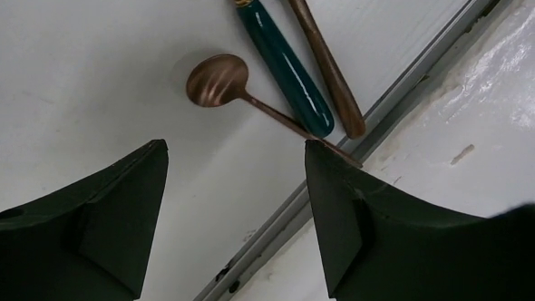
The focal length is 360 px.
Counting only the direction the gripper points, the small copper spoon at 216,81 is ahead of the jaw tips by 2.5cm.
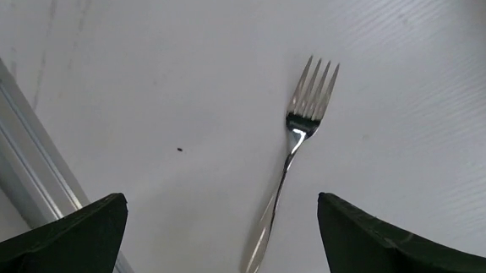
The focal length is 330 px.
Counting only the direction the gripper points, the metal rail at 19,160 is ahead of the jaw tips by 14.3cm.
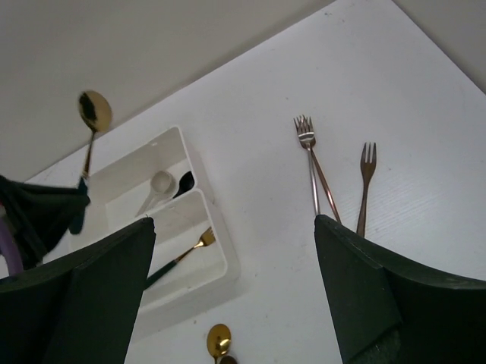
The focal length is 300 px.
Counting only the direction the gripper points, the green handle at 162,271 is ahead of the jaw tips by 14.1cm.
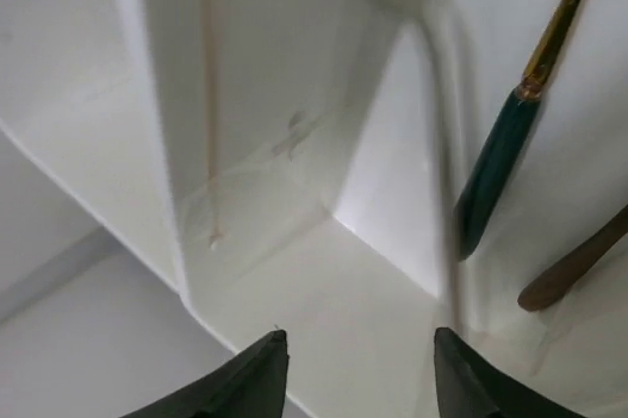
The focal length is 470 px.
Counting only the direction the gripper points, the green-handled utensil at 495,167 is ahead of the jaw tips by 5.2cm.
